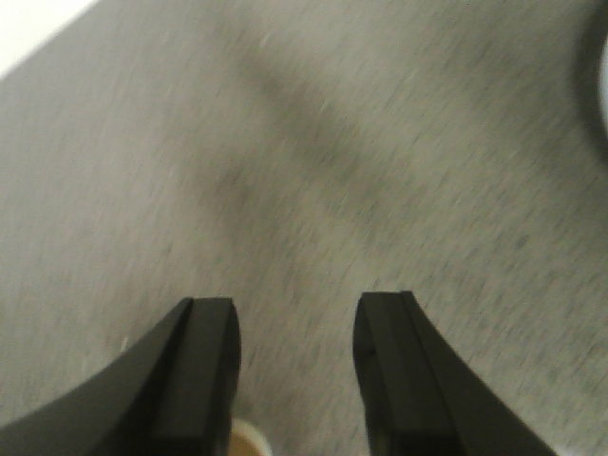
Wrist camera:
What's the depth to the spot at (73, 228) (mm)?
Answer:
Roughly 416 mm
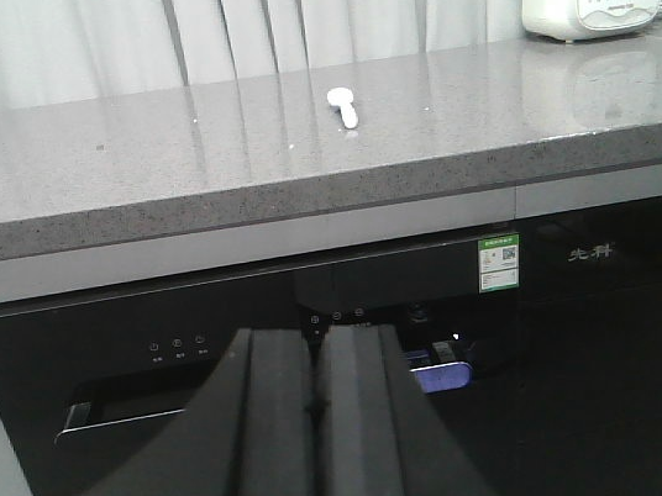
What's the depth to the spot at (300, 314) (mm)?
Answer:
Roughly 665 mm
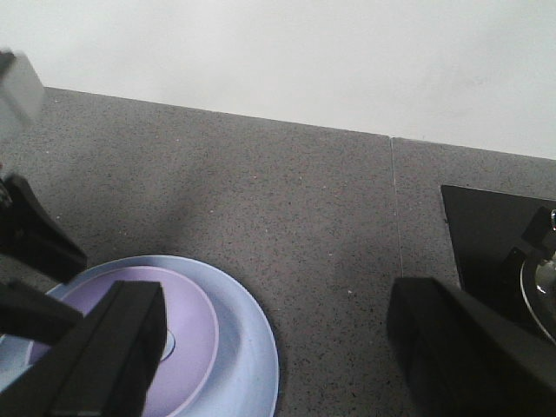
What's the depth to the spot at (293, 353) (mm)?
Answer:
Roughly 374 mm
